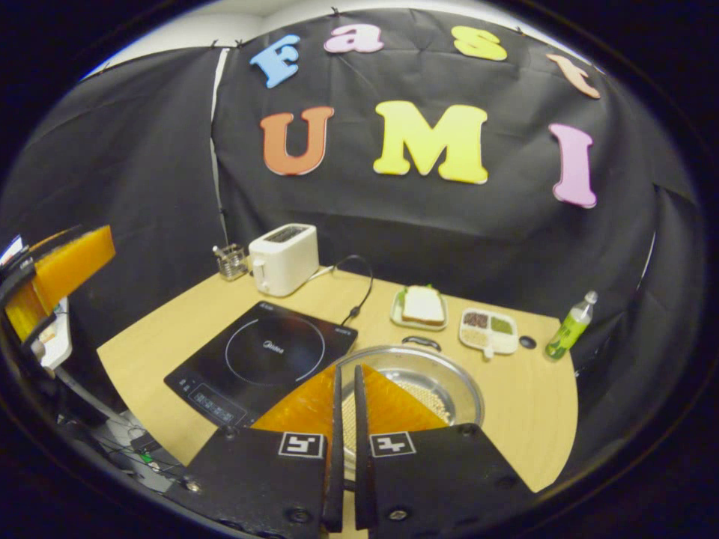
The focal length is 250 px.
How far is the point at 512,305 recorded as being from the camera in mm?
738

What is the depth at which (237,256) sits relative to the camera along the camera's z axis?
696 mm

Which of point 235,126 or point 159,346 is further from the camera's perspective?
point 235,126

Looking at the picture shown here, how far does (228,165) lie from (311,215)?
41.2 centimetres

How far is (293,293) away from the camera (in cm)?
68.2

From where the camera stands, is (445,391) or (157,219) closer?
(445,391)

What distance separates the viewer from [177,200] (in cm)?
70.1

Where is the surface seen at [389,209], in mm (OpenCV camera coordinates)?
(100, -222, 761)

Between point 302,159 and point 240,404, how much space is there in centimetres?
81.0

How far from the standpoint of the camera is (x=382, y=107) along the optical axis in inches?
24.66

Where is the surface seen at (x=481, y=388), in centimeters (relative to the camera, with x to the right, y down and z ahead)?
(25.0, 26.7, 38.4)

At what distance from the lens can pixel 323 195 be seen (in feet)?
2.57

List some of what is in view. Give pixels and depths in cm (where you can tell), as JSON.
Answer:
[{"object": "green bottle", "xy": [571, 326]}, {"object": "small dark handle", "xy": [421, 341]}, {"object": "shallow steel pot", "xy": [444, 386], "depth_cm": 37.3}, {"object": "glass holder", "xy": [230, 261]}, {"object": "sandwich plate", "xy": [421, 307], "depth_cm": 58.7}, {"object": "divided snack tray", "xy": [488, 329], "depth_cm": 53.3}]

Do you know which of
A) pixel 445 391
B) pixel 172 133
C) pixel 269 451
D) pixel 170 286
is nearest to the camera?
pixel 269 451

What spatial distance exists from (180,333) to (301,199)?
2.058ft

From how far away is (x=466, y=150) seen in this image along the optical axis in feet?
2.01

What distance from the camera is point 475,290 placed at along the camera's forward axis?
2.537ft

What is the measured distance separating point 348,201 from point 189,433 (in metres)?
0.82
